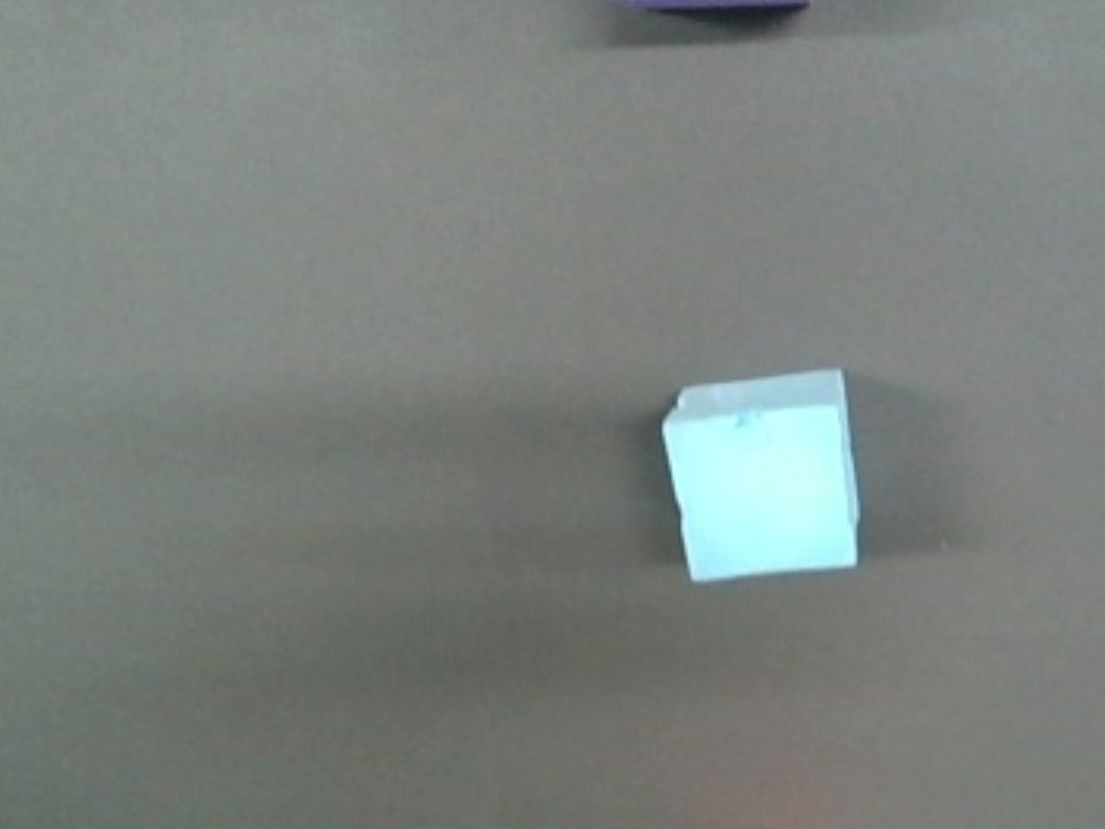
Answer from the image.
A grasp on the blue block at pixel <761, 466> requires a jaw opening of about 6.2 centimeters.
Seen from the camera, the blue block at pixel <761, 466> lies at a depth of 42.3 centimeters.
